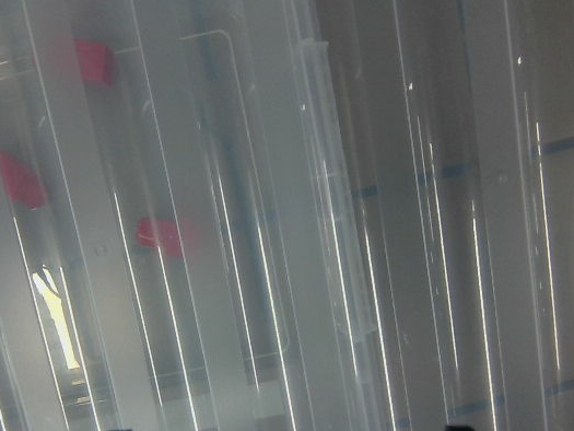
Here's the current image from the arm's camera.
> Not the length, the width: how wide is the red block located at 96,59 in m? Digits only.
0.021
